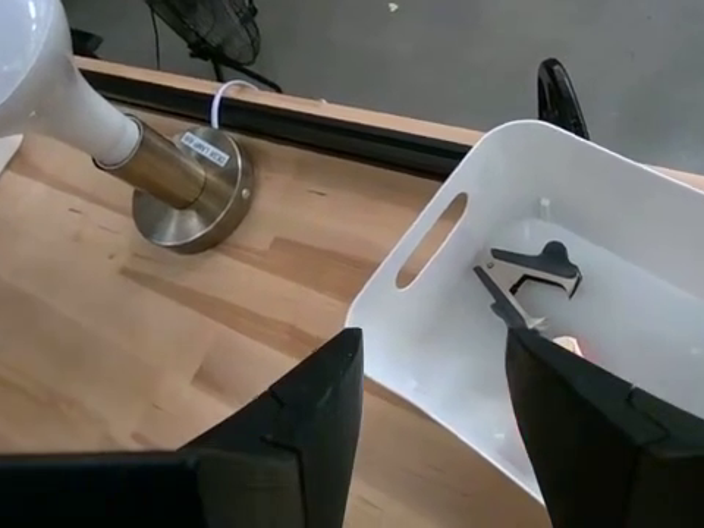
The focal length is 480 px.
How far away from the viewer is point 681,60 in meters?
1.175

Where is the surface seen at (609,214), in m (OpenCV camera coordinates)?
(0.127, -0.024, 0.223)

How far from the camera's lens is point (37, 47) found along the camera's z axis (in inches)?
8.62

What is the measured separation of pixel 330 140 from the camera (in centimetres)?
34.1

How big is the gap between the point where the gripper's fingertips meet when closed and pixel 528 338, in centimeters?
2.1

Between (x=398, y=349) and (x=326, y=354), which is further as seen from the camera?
(x=398, y=349)

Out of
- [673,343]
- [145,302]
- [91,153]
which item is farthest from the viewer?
[145,302]

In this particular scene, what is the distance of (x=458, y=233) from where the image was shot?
0.241m

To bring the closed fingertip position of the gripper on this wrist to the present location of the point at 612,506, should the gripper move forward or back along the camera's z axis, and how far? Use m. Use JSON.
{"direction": "back", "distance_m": 0.046}

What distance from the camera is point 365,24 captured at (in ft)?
5.442

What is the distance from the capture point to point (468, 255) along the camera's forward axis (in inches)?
10.24

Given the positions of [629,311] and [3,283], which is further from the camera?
[3,283]

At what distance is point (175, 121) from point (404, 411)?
0.322 m

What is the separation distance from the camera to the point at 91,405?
34.5cm

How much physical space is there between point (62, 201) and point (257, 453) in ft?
1.522

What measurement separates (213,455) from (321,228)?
29.5 cm

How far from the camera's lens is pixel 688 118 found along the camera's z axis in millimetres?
1112

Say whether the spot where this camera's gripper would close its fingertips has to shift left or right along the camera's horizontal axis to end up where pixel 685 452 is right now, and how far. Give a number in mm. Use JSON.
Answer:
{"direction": "right", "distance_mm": 18}

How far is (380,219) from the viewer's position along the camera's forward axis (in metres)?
0.316

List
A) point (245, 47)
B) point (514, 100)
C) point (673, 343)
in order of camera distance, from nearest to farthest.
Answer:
1. point (673, 343)
2. point (514, 100)
3. point (245, 47)

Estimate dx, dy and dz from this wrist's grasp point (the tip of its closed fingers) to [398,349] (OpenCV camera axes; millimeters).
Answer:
(4, 27, 143)

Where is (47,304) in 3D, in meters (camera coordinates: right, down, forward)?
(-0.242, 0.032, 0.400)

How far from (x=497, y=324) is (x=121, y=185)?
13.39 inches

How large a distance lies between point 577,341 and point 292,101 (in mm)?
271

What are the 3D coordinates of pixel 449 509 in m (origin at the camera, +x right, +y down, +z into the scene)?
(0.050, 0.124, 0.235)

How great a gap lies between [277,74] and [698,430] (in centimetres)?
183.3

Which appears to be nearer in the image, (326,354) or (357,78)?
(326,354)
